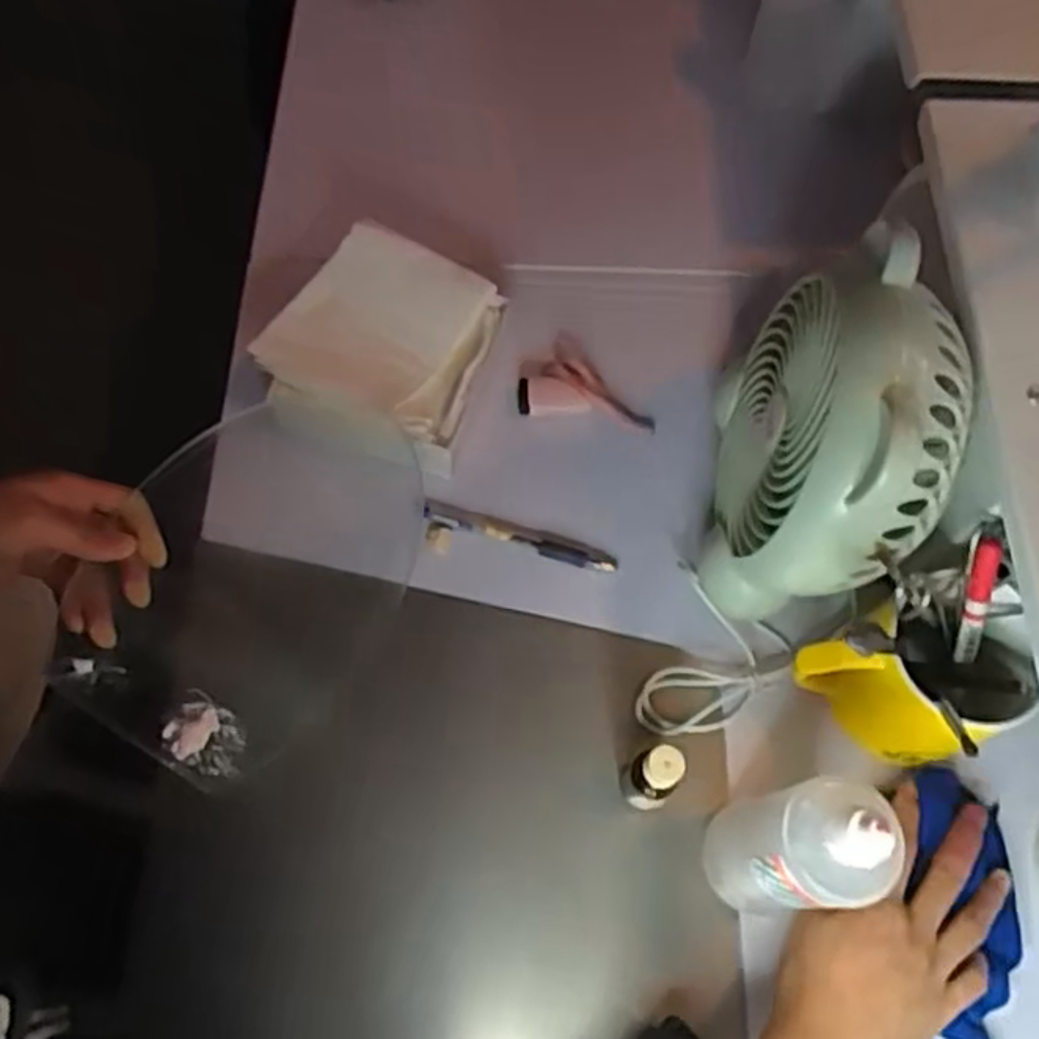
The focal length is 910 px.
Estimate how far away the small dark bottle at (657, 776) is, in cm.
48.8
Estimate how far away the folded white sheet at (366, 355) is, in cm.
62.8
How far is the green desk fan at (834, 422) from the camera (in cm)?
51.3
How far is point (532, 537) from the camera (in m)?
0.582
